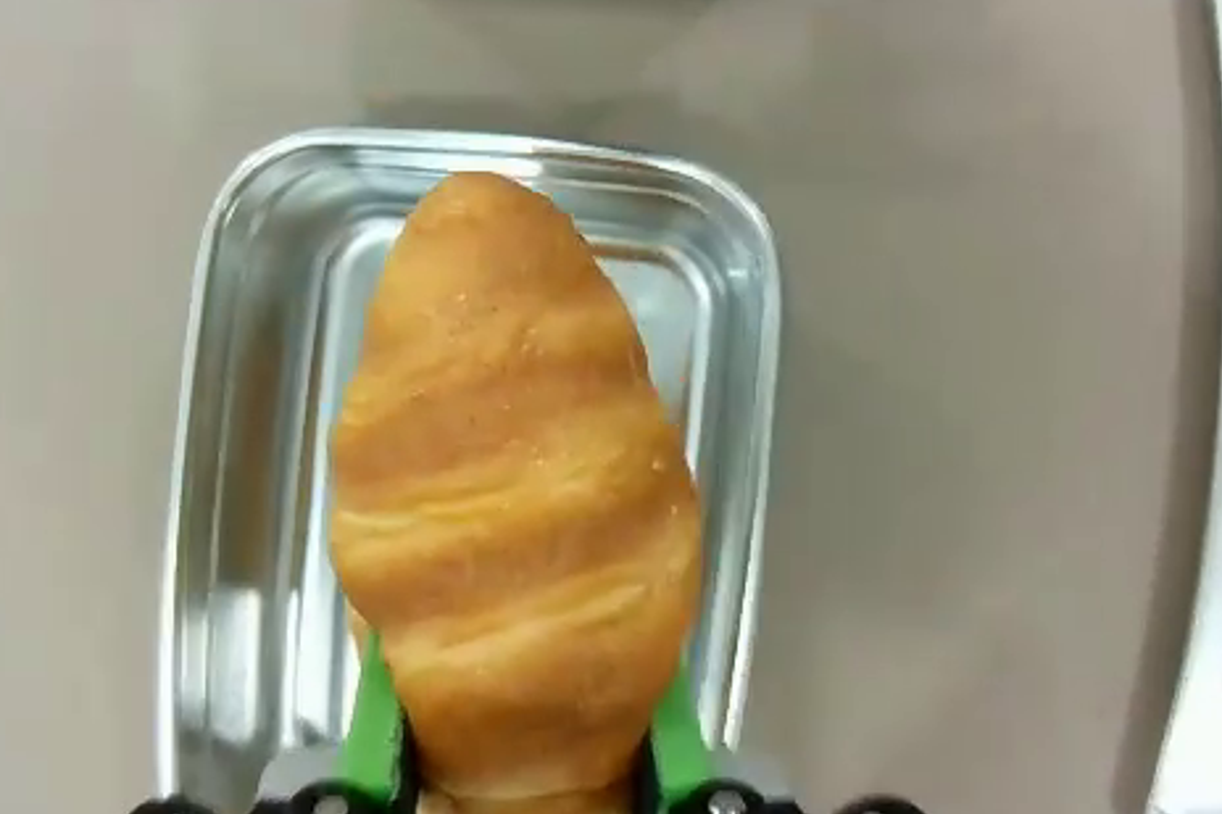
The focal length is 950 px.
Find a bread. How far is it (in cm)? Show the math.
Position in the image: (504, 501)
Endpoints: (333, 562), (699, 562)
Size in pixels = 699 - 333 = 366 px
Real size ≈ 4.7 cm
Depth = focal length · real size / size in pixels = 950 · 4.7 / 366 = 12.2 cm
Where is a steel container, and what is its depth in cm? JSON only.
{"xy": [230, 501], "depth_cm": 22.1}
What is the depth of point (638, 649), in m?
0.113
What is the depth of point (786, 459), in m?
0.242
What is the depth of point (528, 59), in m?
0.247
